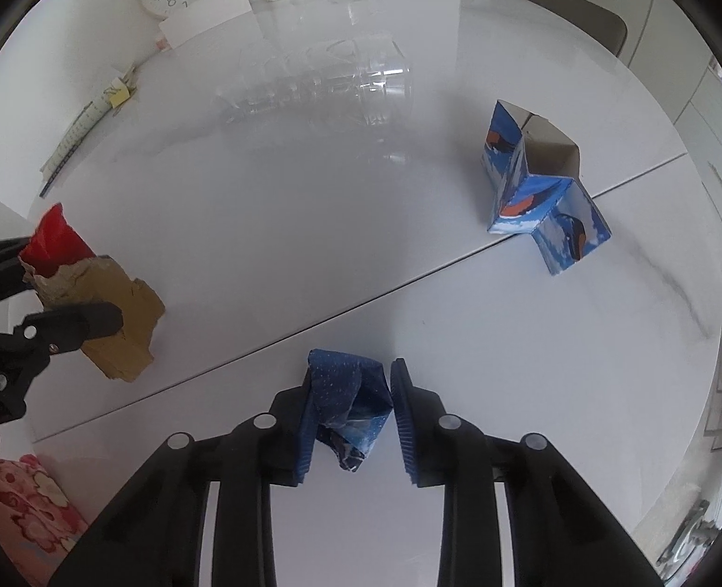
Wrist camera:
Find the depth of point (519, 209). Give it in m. about 0.124 metres
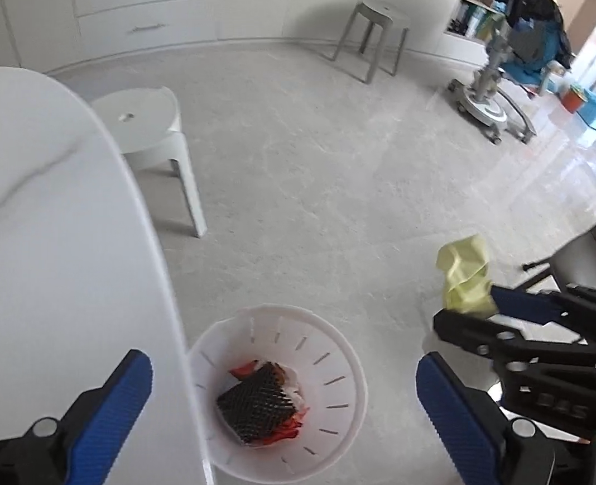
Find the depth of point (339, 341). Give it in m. about 0.486 metres
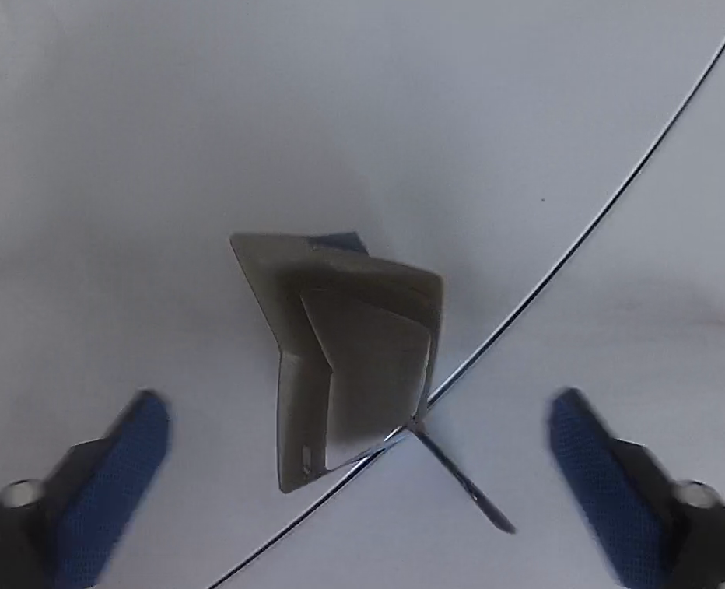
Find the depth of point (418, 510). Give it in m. about 0.134 metres
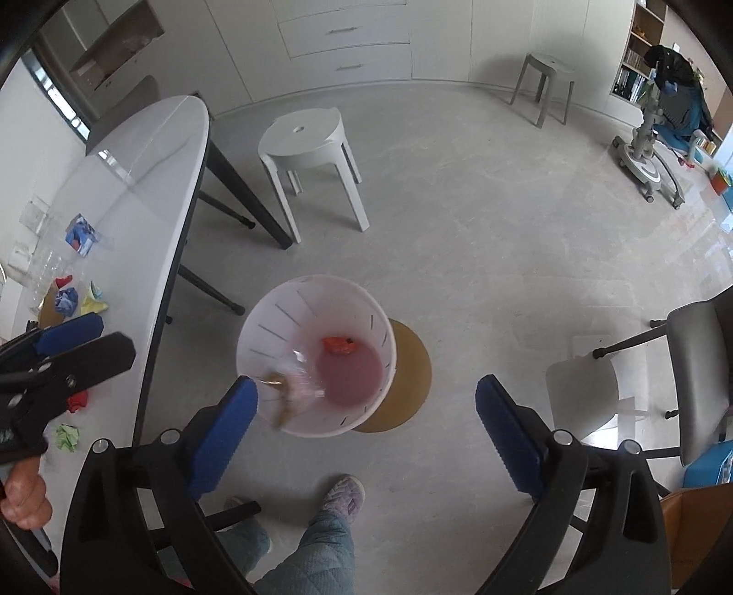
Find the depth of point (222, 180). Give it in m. about 0.690 metres
